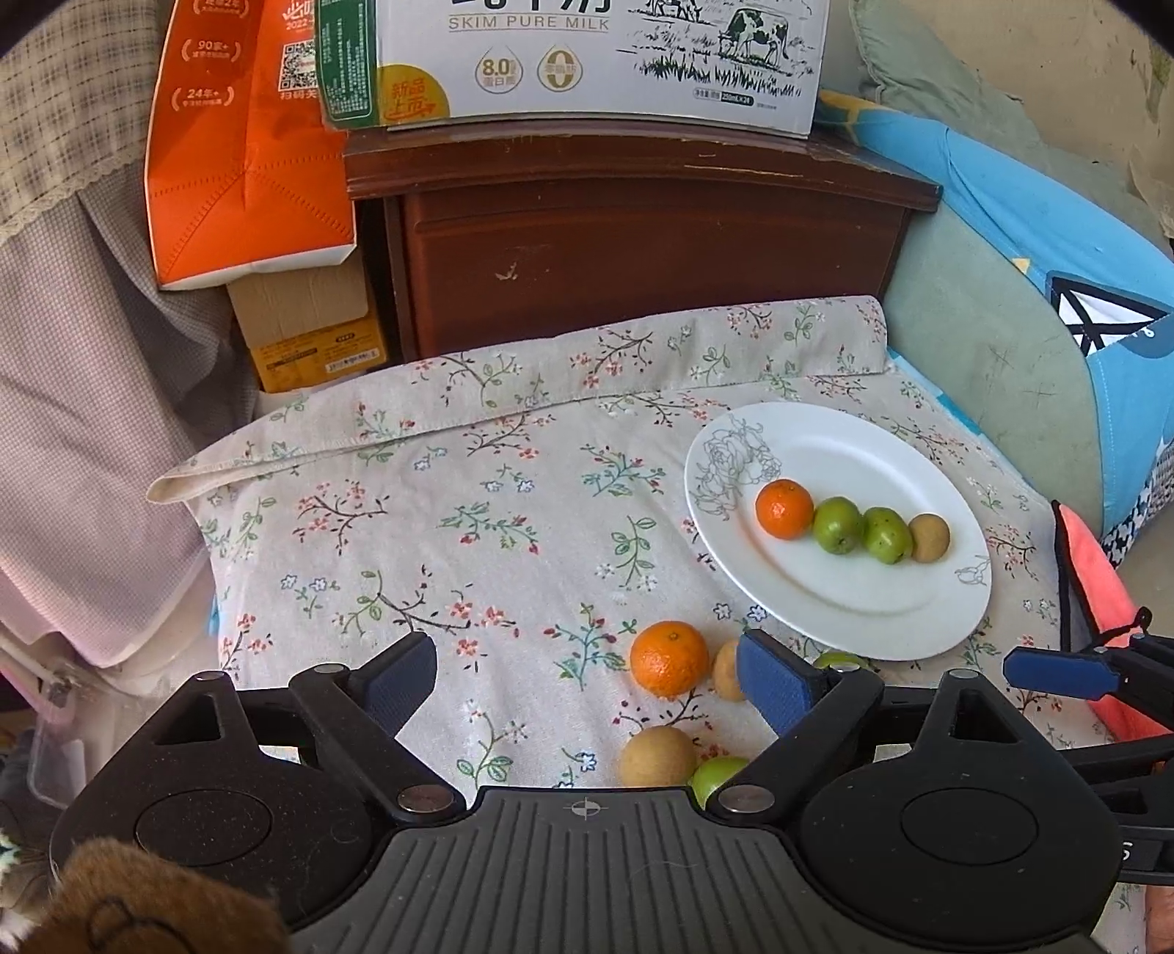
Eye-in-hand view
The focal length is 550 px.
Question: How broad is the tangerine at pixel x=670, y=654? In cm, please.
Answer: 3.3

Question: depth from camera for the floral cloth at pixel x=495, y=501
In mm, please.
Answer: 300

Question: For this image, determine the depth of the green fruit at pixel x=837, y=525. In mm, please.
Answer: 268

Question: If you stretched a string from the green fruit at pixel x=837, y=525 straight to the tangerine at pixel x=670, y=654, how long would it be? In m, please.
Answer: 0.122

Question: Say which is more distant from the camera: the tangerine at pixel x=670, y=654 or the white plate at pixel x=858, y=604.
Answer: white plate

